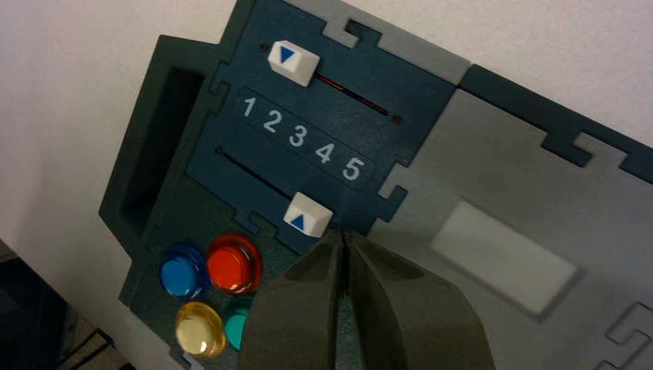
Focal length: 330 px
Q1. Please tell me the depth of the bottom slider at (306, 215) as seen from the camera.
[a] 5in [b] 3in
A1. [a] 5in

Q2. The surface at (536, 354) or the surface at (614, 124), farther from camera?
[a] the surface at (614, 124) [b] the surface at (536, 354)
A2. [a] the surface at (614, 124)

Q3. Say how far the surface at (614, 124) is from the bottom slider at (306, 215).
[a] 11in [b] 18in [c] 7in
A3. [c] 7in

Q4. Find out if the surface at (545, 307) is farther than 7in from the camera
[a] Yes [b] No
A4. [b] No

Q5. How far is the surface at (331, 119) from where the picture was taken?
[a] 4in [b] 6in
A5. [b] 6in

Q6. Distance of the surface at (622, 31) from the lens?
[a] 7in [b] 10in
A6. [a] 7in

